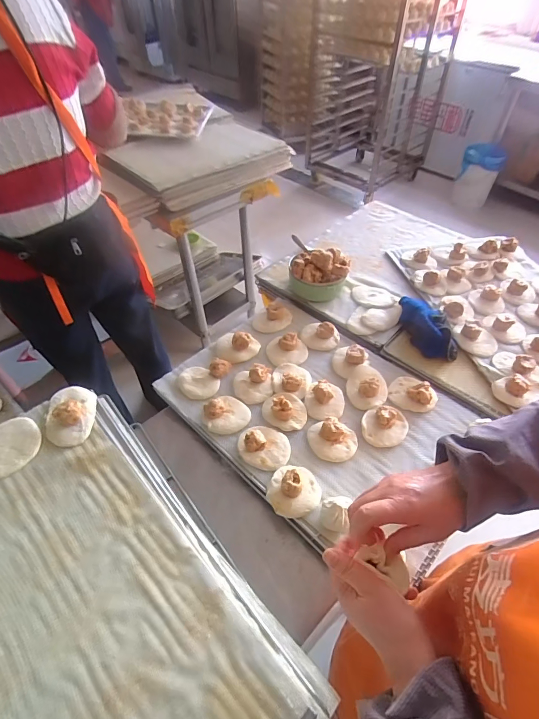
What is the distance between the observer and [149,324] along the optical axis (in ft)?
4.288

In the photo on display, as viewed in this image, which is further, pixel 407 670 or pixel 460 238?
pixel 460 238

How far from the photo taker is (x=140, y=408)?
1.669 meters

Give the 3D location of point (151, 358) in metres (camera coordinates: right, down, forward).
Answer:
(-0.432, 0.006, 1.401)

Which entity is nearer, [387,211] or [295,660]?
[295,660]

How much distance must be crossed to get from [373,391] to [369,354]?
12.9cm

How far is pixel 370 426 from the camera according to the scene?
67.4 centimetres

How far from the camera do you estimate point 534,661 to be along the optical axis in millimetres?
185

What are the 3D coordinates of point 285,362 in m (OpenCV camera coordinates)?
(0.037, 0.010, 0.800)

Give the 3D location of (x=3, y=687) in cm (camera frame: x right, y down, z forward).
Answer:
(-28.5, 35.3, 37.7)

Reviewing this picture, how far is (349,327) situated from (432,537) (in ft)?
1.916

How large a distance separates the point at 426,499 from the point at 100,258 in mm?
972

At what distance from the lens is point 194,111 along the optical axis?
1.828 m

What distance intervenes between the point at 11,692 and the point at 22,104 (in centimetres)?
93.3

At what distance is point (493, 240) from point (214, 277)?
1.488 meters

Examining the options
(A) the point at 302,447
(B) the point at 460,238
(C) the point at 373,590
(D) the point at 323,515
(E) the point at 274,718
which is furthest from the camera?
(B) the point at 460,238

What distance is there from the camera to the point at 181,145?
1.625 meters

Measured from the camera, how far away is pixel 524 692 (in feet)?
0.610

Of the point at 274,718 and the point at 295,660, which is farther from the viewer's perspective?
the point at 295,660

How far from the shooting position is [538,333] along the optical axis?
836mm

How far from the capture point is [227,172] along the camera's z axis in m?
1.488

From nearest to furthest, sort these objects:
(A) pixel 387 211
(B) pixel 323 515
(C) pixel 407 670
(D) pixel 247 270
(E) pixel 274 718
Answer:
(C) pixel 407 670
(E) pixel 274 718
(B) pixel 323 515
(A) pixel 387 211
(D) pixel 247 270

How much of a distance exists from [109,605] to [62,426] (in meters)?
0.288
